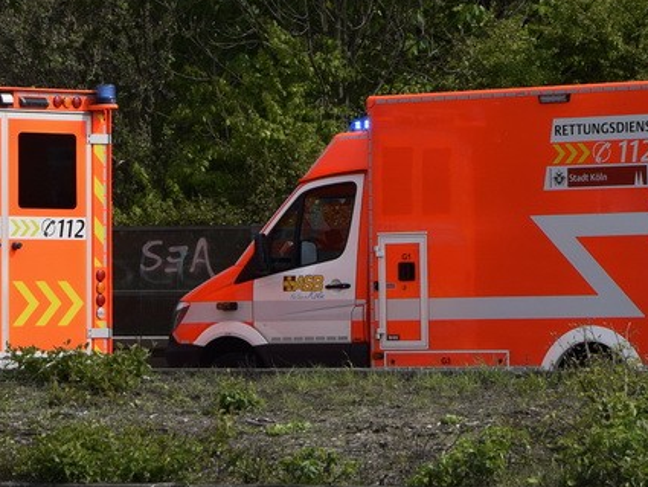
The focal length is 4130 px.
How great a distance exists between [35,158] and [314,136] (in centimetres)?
2356

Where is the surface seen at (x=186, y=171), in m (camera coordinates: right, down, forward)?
(-2.05, -1.07, 61.87)

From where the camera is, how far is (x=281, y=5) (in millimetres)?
62951

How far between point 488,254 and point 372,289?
65.6 inches

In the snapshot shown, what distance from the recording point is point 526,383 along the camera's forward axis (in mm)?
23658

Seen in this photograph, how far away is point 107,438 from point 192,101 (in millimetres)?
45948

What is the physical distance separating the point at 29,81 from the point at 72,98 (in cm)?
2719

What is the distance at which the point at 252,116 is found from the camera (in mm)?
59311

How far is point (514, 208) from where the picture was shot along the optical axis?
3379 centimetres

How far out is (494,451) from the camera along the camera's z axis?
57.3 ft

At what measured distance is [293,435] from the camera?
20.4m

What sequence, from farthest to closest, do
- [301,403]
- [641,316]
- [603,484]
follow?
[641,316] → [301,403] → [603,484]

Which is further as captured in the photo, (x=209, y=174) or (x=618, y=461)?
(x=209, y=174)

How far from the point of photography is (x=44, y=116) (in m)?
35.4

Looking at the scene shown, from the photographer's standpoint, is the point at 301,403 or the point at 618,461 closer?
the point at 618,461

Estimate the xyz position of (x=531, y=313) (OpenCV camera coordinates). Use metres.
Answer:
(1.69, 0.57, 33.82)

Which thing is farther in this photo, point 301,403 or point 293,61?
point 293,61

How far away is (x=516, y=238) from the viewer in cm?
3379

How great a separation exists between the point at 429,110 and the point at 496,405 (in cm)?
1237

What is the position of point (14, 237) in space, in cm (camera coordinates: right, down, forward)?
(-264, -5, 3515)

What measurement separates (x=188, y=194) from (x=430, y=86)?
4.13 m

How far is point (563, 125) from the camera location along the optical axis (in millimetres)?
33392

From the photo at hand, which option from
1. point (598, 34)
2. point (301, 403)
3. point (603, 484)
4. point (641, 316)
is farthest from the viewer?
point (598, 34)
